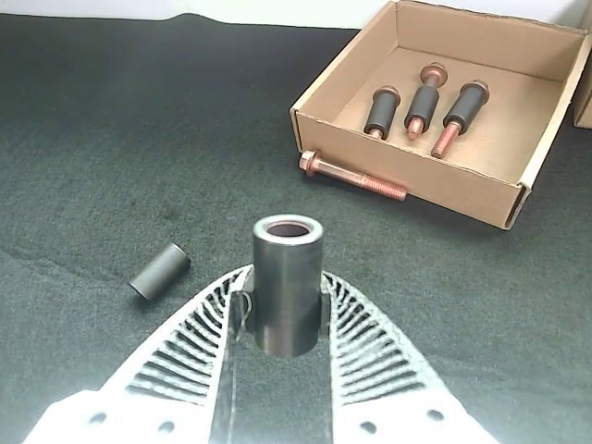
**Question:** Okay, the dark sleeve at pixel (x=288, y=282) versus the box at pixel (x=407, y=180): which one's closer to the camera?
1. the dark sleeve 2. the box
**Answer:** 1. the dark sleeve

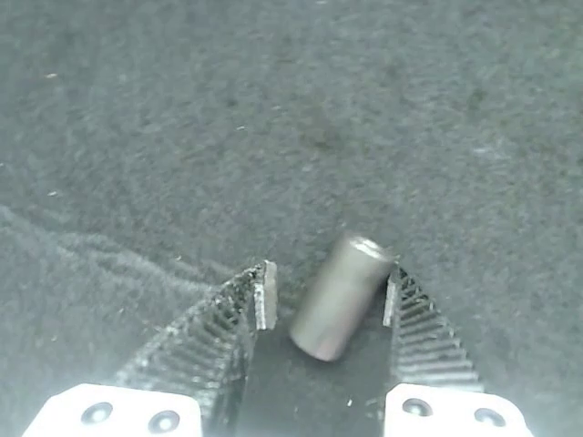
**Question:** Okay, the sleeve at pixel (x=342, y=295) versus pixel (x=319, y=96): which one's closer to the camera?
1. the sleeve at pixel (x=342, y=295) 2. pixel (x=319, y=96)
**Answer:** 1. the sleeve at pixel (x=342, y=295)

